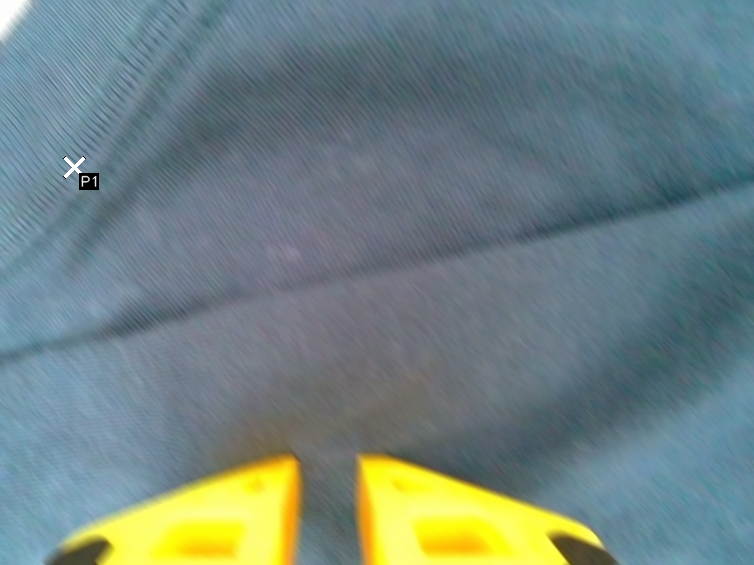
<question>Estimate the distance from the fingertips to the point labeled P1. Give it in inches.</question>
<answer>2.7</answer>
